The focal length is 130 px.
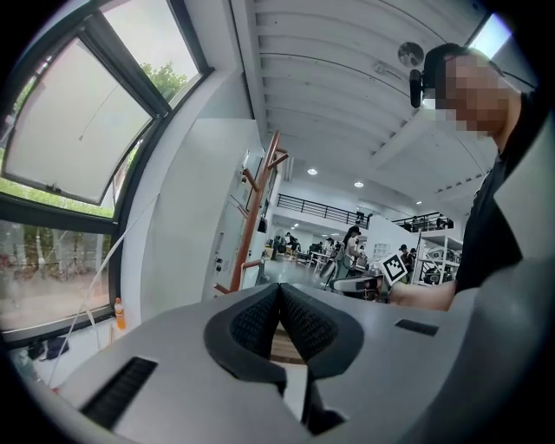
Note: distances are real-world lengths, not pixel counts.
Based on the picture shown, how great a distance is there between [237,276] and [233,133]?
72.8 cm

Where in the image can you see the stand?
(255, 222)

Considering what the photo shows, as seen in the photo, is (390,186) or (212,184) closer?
(212,184)

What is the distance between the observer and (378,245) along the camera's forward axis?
543.4 cm

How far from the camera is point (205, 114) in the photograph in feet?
2.453

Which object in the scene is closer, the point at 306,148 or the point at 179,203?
the point at 179,203

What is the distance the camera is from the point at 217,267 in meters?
0.590

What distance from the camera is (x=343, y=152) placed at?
2085mm

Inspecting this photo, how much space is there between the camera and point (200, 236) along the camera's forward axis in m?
0.553

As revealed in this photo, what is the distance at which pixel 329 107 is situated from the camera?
1.355m

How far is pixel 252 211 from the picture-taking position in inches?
19.42

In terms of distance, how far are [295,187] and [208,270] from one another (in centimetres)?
432.9

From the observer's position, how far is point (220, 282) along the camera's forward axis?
0.715m

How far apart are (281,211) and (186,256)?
13.526ft

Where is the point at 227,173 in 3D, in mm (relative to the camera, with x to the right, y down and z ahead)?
(-251, -237, 596)

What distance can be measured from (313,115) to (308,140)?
552mm

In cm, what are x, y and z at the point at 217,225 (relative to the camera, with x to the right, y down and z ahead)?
(-28.0, 2.1, 56.0)

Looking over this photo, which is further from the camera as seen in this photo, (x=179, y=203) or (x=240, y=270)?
(x=179, y=203)
